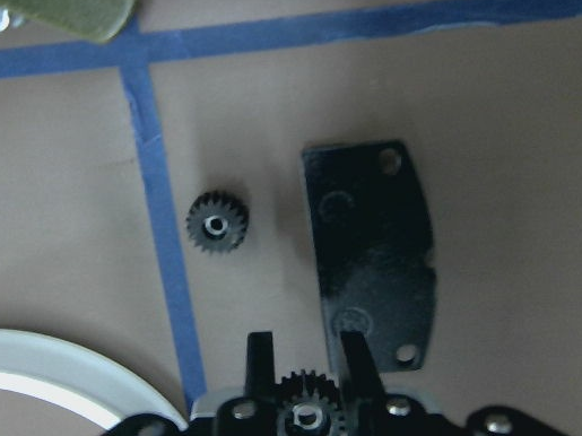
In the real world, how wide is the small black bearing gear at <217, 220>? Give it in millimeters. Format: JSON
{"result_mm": 21}
